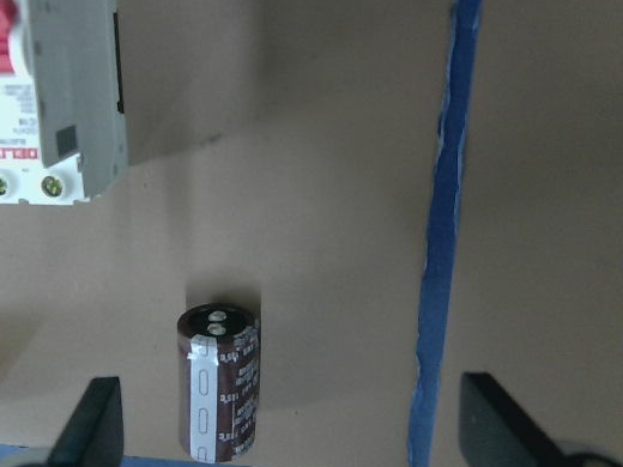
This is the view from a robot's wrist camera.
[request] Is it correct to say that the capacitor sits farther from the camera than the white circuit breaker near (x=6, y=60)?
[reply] yes
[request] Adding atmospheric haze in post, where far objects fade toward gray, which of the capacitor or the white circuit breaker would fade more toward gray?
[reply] the capacitor
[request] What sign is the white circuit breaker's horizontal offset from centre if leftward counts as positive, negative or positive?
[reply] positive
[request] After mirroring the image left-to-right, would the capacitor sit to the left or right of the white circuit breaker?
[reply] left
